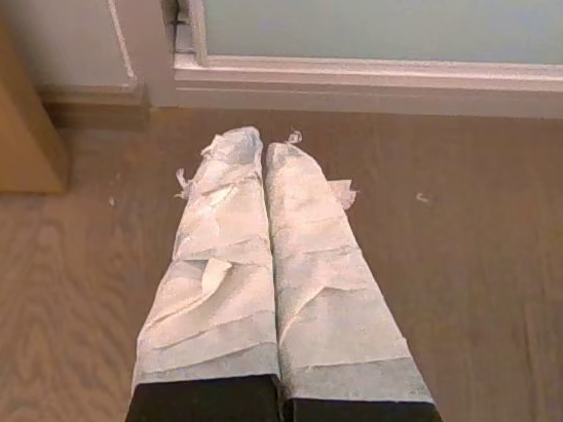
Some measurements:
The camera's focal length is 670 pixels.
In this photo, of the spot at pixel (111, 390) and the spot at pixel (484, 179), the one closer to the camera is the spot at pixel (111, 390).
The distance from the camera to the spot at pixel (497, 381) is 73.4 centimetres.
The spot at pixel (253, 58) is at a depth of 78.4 centimetres.
